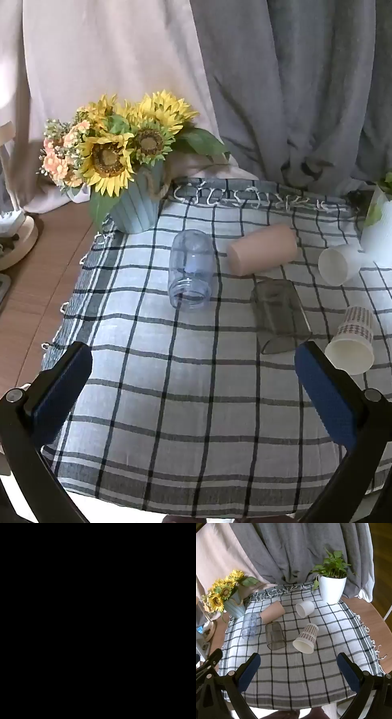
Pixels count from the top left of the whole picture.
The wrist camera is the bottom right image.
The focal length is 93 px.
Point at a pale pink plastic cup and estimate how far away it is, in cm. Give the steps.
Position in the image: (273, 612)
Edges: (261, 619), (282, 606)
Apparent size = sqrt((282 - 261)**2 + (619 - 606)**2) = 25 px
True size ~ 10.9 cm
Distance = focal length * true size / apparent size = 93 * 10.9 / 25 = 40.5 cm
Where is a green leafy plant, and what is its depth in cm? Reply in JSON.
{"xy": [332, 589], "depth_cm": 38.6}
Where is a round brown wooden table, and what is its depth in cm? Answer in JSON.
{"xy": [372, 619], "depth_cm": 37.2}
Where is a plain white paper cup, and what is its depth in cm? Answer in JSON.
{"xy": [304, 609], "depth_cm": 37.9}
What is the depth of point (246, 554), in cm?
37.3
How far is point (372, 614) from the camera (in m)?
0.391
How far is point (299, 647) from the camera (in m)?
0.323
